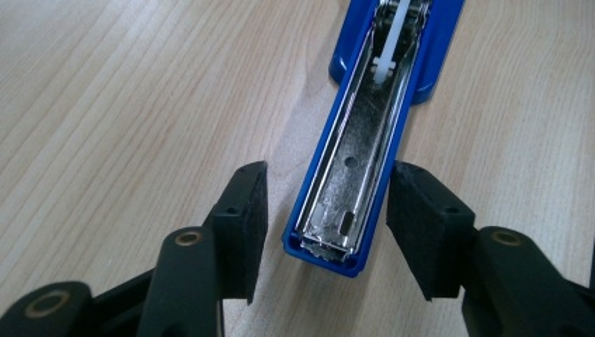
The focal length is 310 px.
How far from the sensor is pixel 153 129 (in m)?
0.145

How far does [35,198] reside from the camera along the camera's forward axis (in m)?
0.137

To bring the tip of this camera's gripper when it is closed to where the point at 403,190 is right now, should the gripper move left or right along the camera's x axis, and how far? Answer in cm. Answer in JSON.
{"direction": "right", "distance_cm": 2.1}

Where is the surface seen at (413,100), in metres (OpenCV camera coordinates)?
(0.051, -0.030, 0.134)

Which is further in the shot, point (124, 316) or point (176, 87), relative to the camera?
point (176, 87)

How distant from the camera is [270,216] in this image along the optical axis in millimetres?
129

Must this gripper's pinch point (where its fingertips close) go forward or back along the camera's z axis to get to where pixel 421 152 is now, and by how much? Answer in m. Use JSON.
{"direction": "forward", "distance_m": 0.021}

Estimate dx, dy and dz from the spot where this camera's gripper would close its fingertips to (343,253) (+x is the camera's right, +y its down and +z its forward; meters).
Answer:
(0.004, 0.019, -0.019)

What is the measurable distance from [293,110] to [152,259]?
8.9 centimetres

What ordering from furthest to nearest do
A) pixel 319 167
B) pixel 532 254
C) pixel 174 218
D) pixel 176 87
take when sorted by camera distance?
pixel 176 87 > pixel 174 218 > pixel 319 167 > pixel 532 254

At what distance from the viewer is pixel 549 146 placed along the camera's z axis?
0.132 meters

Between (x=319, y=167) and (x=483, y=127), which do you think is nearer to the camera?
(x=319, y=167)

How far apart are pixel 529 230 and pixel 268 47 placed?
0.144m

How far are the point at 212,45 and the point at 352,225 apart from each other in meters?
0.121

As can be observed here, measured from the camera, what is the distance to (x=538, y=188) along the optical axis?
12.6 cm

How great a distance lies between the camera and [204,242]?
0.224 ft

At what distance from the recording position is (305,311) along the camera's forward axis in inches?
4.57

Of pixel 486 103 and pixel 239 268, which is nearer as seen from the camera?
pixel 239 268

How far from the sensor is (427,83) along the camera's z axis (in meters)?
0.133

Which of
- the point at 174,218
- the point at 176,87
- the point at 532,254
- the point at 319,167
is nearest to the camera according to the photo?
the point at 532,254

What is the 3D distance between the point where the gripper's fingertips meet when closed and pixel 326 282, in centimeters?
3.8

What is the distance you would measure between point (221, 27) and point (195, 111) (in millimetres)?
51

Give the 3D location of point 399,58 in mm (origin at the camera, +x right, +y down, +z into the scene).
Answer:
(39, -42, 116)

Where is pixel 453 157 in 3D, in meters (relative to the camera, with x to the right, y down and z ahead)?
(0.068, -0.005, 0.132)

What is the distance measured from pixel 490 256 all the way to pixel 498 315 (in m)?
0.012

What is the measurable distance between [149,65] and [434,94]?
14.3 centimetres

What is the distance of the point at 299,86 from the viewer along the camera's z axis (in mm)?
148
